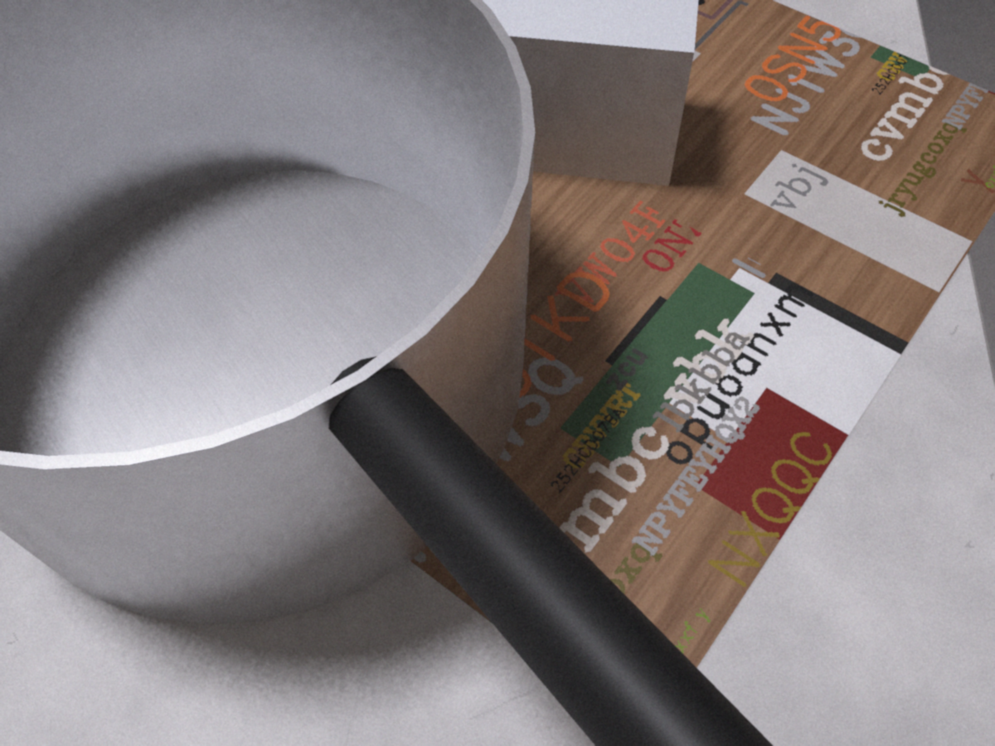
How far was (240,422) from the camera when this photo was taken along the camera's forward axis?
326mm

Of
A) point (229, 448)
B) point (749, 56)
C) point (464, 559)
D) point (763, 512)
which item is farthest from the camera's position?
point (749, 56)

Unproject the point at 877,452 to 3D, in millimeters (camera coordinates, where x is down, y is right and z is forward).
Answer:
(27, 130, 320)

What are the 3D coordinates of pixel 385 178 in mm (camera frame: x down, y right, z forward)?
(-79, -45, 381)

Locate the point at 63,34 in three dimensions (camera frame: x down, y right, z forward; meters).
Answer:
(-0.114, -0.146, 0.314)

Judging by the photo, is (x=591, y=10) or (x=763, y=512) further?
(x=591, y=10)

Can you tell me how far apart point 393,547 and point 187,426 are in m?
0.093

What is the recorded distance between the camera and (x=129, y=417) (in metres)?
0.328

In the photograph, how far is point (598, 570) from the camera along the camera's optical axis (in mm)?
172

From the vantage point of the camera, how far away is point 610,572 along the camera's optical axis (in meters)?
0.299

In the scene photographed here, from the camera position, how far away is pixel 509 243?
9.09 inches

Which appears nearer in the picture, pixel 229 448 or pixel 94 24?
pixel 229 448

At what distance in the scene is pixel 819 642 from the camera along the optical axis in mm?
286

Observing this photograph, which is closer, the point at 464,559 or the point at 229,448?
the point at 464,559

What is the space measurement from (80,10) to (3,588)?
0.630 feet

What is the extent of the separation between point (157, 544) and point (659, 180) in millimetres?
247

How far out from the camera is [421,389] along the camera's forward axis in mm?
207

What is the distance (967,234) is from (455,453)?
275 millimetres

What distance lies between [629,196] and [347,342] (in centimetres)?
13.2

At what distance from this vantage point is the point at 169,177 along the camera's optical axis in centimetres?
37.9

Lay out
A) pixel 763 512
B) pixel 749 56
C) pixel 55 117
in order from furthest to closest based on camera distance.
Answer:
pixel 749 56 → pixel 55 117 → pixel 763 512

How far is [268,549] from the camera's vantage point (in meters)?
0.247

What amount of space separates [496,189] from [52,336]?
0.575 feet
